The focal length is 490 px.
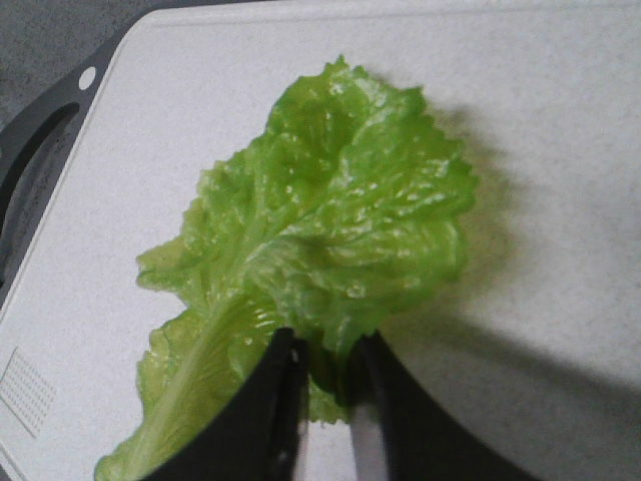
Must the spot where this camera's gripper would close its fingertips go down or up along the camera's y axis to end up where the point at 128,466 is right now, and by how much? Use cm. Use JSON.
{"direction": "down", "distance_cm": 2.5}

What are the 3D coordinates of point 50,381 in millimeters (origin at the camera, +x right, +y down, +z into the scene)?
(-121, 69, 225)

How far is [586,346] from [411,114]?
70mm

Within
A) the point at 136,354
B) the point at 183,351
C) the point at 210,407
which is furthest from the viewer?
the point at 136,354

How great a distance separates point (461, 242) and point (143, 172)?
6.70 inches

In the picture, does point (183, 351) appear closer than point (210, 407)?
No

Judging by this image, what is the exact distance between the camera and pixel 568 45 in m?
0.14

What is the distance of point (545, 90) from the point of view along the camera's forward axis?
140 millimetres

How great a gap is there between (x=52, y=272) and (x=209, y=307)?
15.6 cm

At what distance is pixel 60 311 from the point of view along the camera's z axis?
23.7 centimetres

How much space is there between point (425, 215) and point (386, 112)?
3.5 cm

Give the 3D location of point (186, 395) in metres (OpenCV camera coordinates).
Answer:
(-0.031, 0.039, 0.118)

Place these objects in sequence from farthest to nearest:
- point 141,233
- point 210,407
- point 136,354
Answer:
1. point 141,233
2. point 136,354
3. point 210,407

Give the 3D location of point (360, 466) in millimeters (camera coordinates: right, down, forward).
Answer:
(9, 50, 105)

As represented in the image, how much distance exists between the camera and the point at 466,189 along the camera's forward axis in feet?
0.38

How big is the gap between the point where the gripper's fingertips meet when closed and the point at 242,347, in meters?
0.02

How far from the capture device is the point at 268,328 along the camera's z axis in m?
0.12

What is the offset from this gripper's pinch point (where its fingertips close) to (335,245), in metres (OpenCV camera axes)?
(0.001, -0.028, 0.005)

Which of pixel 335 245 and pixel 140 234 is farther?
pixel 140 234

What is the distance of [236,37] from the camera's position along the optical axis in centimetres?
22.8

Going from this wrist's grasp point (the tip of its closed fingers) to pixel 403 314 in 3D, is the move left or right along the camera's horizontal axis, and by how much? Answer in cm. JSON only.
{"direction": "right", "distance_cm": 2.2}

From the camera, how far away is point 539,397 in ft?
0.39

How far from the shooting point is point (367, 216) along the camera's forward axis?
12.3 centimetres

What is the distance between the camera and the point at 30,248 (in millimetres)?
270

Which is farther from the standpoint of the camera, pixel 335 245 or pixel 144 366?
pixel 144 366

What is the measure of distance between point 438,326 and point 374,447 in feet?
0.20

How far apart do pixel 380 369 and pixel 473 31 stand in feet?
0.39
